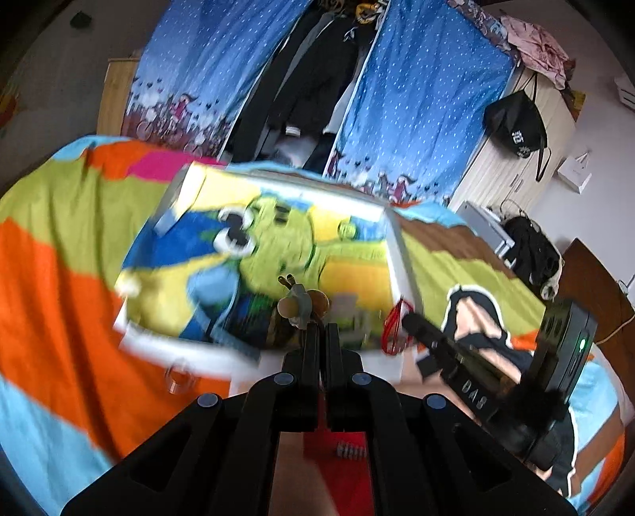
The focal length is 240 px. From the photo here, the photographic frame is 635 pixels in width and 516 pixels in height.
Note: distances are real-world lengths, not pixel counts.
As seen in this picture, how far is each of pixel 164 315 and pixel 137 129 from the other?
1.104 m

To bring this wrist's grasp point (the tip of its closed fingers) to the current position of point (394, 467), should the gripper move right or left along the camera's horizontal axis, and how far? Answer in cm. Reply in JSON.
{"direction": "right", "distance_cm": 1.8}

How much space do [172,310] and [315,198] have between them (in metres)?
0.271

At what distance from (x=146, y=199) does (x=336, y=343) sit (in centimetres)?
38.1

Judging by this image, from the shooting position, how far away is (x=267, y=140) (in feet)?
3.222

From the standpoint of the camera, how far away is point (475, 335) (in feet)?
1.352

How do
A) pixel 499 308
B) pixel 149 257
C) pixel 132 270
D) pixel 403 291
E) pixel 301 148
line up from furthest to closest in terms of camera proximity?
pixel 301 148 → pixel 499 308 → pixel 403 291 → pixel 149 257 → pixel 132 270

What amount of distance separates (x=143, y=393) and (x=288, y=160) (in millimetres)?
1233

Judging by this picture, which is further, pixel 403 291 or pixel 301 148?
pixel 301 148

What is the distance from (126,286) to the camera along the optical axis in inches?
7.11

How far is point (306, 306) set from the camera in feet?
0.427

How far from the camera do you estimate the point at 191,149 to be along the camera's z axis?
0.861 m

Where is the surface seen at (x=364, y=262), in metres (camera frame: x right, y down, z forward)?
(0.068, -0.008, 0.363)

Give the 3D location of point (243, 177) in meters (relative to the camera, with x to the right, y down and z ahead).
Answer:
(-0.116, -0.138, 0.342)

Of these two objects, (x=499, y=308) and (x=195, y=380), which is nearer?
(x=195, y=380)

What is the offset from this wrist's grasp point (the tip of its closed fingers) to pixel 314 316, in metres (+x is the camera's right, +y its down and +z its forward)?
(-0.002, -0.008, 0.003)

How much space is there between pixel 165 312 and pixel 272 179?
248 mm

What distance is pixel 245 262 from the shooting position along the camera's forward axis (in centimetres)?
29.5

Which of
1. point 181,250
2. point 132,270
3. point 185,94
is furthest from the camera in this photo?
point 185,94

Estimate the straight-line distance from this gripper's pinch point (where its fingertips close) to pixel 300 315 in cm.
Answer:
1.3

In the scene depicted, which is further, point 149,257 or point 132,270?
point 149,257

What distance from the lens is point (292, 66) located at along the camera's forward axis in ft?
2.389

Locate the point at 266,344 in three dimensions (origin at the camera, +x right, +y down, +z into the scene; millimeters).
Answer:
(-55, 81, 244)

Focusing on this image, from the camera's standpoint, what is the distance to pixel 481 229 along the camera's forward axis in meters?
0.995

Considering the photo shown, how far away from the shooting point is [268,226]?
337 mm

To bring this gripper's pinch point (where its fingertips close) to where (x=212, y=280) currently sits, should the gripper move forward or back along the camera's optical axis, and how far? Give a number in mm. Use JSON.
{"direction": "forward", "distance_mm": 97}

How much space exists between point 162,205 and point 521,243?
1279mm
